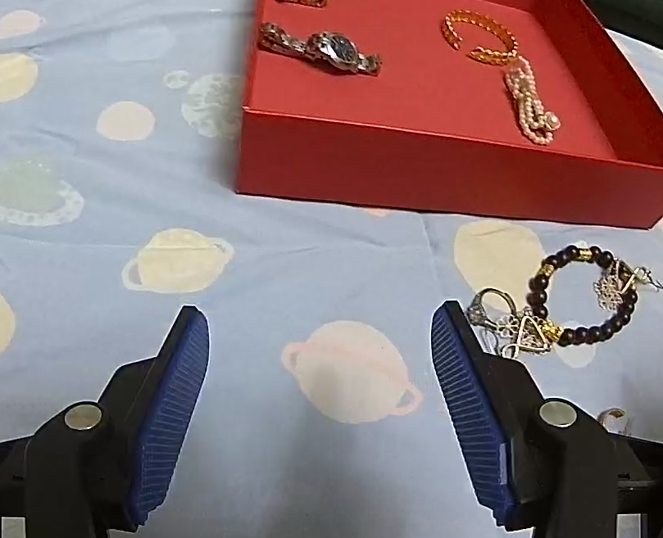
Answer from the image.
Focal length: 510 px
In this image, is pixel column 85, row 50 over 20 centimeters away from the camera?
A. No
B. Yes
B. Yes
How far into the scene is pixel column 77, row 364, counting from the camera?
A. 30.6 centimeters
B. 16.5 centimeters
B. 16.5 centimeters
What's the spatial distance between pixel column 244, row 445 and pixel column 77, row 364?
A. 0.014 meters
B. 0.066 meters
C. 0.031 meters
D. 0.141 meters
B. 0.066 meters
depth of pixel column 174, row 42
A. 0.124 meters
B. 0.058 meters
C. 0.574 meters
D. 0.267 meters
D. 0.267 meters
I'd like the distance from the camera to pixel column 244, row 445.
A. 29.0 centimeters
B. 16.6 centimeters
B. 16.6 centimeters
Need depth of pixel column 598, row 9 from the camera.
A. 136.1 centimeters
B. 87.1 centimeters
B. 87.1 centimeters
